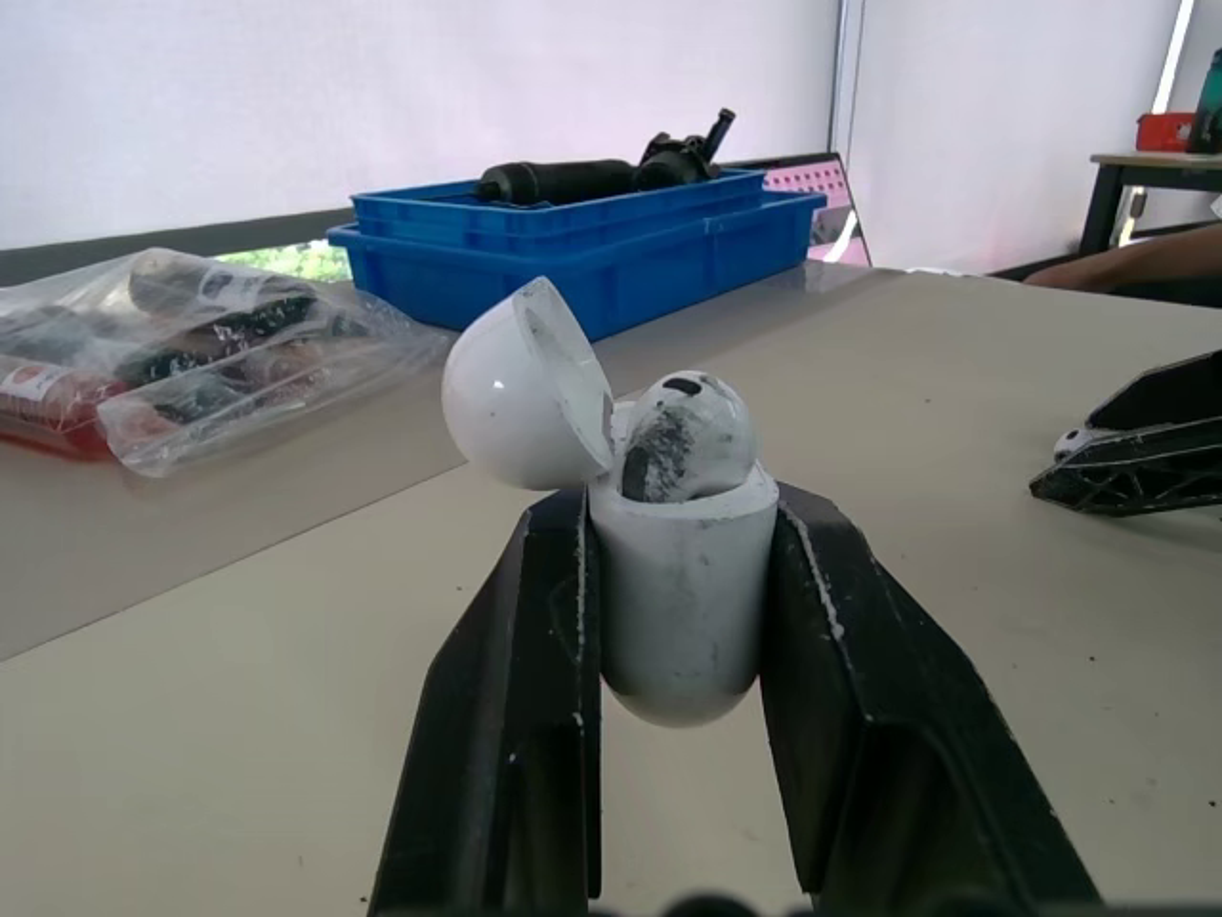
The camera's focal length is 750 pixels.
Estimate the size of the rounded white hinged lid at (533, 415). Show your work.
Physical size: about 2.0 cm
Edges: (483, 314), (568, 485)
Apparent size = sqrt((568 - 483)^2 + (485 - 314)^2) = 191 px
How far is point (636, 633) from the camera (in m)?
0.078
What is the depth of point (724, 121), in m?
0.611
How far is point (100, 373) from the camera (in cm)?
33.1
